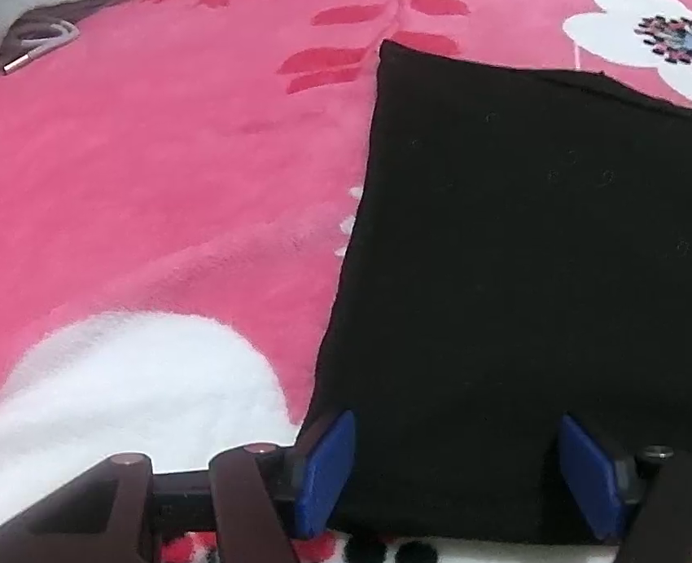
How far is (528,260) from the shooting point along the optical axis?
0.210 metres

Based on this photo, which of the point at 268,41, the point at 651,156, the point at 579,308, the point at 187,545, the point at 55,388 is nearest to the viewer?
the point at 187,545

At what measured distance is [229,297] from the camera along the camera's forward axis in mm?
200

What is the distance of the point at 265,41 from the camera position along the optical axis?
1.198 feet

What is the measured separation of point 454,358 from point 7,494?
14.0 cm

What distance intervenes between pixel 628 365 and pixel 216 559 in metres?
0.135

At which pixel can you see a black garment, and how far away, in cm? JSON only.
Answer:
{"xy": [654, 252], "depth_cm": 21.4}

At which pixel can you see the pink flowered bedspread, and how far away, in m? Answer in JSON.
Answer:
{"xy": [85, 178], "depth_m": 0.249}

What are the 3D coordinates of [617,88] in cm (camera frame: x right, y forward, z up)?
(15.6, 31.8, 11.5)

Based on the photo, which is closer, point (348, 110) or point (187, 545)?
point (187, 545)

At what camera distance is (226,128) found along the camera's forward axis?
281 millimetres

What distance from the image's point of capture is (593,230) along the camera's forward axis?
22.3cm

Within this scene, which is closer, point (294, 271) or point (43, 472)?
point (43, 472)

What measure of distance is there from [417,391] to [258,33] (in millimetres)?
294

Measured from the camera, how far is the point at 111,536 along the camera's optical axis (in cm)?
7.2

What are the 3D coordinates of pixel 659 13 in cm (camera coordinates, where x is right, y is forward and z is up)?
(27.8, 46.2, 24.9)

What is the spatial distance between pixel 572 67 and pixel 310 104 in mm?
189

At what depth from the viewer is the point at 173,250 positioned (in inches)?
8.46

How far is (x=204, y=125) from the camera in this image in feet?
0.928
